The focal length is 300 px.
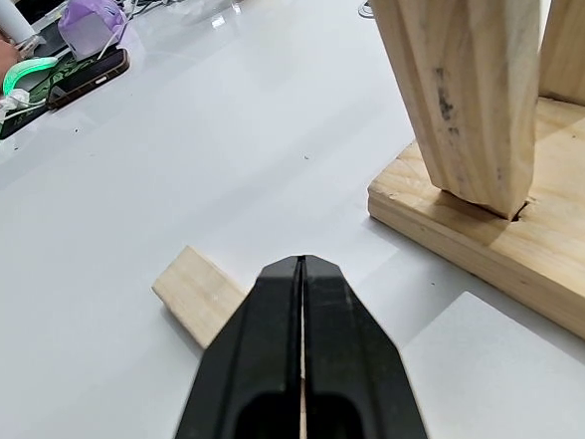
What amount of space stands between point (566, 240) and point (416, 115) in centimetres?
7.8

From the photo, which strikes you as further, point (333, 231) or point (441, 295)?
point (333, 231)

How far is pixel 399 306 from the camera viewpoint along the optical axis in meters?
0.146

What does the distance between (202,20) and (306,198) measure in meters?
0.459

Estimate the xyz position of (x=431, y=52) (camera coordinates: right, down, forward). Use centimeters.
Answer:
(3.8, -4.6, 8.6)

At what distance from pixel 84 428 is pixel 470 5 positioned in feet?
0.796

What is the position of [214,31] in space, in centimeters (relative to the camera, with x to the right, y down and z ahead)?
(-11.3, -27.1, 46.5)

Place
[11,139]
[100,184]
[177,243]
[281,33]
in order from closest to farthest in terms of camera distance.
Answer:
1. [177,243]
2. [100,184]
3. [281,33]
4. [11,139]

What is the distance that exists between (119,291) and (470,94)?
231 mm

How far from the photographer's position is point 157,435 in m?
0.145

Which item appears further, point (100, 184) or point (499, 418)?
point (100, 184)

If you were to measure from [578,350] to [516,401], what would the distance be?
33mm

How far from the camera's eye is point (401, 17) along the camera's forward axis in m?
0.085

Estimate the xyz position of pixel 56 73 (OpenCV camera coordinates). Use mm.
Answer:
(-441, -271, 593)

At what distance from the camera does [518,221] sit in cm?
12.8

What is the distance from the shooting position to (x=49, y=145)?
418mm

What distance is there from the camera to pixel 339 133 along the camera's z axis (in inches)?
9.32

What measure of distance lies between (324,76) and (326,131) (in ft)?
0.266

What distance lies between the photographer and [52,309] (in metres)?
0.225

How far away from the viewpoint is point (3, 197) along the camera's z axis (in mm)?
370

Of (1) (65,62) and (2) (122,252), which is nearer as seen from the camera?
(2) (122,252)

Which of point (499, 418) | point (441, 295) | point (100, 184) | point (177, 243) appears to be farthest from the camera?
point (100, 184)

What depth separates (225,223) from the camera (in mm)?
220
